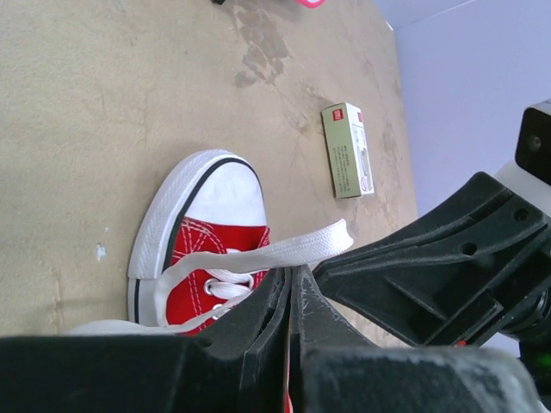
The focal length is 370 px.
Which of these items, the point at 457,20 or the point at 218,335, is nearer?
the point at 218,335

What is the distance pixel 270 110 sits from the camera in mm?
357

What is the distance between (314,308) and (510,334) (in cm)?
20.6

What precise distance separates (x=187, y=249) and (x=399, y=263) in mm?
113

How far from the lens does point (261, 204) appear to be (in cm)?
24.9

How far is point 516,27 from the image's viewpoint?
0.708m

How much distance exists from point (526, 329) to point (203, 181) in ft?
0.741

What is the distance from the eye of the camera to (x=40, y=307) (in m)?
0.177

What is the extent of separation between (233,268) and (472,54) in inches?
32.47

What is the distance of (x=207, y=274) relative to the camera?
213 mm

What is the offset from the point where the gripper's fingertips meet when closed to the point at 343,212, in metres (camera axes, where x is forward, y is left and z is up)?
(0.315, -0.080, 0.018)

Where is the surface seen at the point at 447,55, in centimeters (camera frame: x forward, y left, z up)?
(78.3, -38.0, 33.4)

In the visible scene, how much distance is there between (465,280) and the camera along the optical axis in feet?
0.625

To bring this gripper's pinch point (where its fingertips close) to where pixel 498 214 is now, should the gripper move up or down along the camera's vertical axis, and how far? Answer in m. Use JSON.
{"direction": "up", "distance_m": 0.022}

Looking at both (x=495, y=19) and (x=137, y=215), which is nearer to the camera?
(x=137, y=215)

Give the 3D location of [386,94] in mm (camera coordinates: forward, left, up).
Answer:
(703, -216, 218)

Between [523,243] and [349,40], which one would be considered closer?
[523,243]

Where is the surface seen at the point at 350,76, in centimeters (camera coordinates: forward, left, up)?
(55.2, -11.5, 19.7)

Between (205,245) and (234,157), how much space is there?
0.198 feet

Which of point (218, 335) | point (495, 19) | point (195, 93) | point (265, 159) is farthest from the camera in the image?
point (495, 19)

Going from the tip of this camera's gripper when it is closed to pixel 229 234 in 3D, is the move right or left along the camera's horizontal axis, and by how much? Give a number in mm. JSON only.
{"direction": "left", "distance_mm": 34}

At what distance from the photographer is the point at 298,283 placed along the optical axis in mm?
117

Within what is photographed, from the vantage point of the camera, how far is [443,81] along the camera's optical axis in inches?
30.72

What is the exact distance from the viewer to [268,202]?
0.332 meters

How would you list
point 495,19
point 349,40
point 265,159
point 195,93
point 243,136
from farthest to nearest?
point 495,19 > point 349,40 > point 265,159 > point 243,136 > point 195,93

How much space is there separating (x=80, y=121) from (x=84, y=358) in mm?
200

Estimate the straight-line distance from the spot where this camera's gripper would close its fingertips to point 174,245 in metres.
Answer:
0.083
